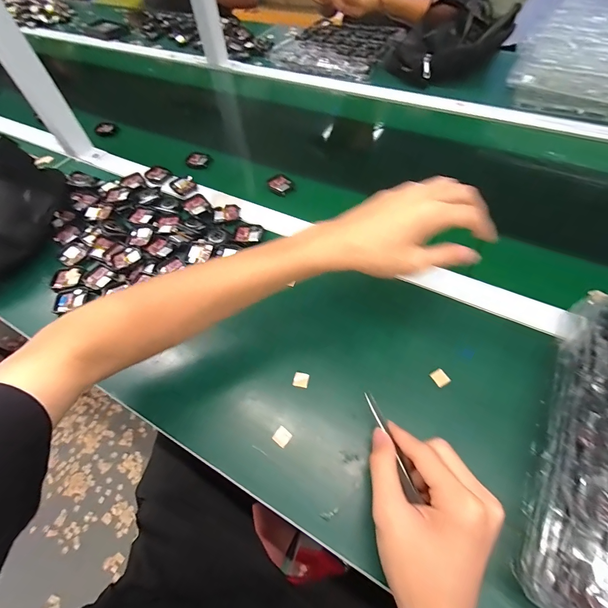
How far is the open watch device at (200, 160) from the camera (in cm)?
61.2
